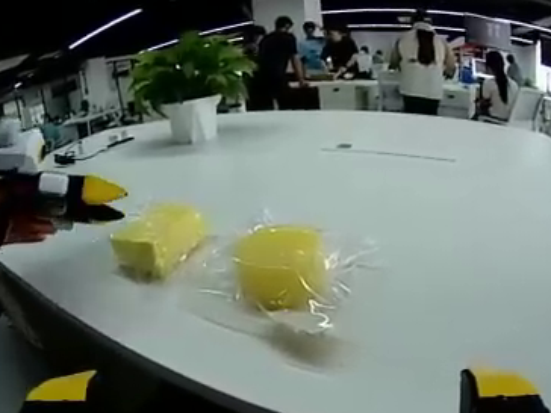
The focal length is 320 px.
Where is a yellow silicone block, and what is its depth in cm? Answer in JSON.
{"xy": [282, 265], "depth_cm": 24.8}
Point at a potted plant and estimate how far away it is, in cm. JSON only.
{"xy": [183, 79], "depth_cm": 74.7}
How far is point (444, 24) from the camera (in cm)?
472.3
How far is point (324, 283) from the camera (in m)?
0.271
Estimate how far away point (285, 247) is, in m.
0.264
